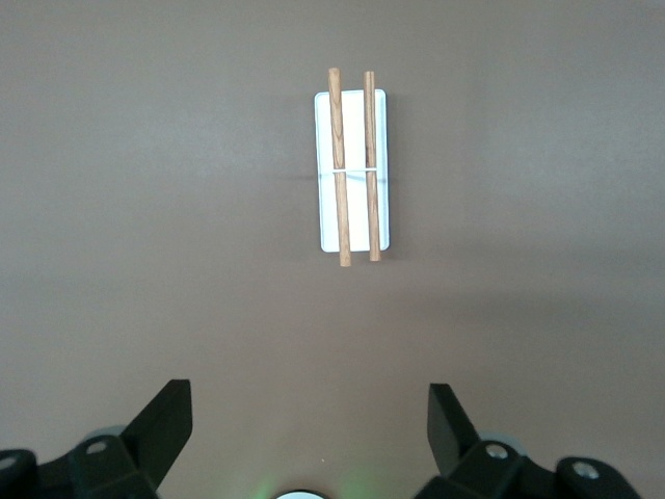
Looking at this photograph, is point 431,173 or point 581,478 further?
point 431,173

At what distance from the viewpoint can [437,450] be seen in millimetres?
134

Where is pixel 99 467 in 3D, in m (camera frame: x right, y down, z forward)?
(-0.061, 0.055, 0.102)

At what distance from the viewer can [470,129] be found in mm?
603

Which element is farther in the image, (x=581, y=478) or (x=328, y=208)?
(x=328, y=208)

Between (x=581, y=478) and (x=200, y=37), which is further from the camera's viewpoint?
(x=200, y=37)

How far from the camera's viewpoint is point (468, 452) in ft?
0.371

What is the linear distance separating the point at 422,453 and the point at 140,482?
0.692 m

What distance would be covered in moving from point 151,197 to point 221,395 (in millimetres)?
351

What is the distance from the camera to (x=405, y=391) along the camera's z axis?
2.197 ft

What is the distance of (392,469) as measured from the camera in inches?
27.25

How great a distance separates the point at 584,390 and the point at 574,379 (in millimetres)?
25

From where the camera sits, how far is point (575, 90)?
0.588m

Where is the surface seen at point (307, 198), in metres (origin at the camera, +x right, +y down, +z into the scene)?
(-0.045, -0.087, 0.630)

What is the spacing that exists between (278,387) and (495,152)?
0.512 m

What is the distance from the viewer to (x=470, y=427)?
0.394 feet

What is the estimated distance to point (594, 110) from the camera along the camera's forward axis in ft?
1.938

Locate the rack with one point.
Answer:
[352,167]
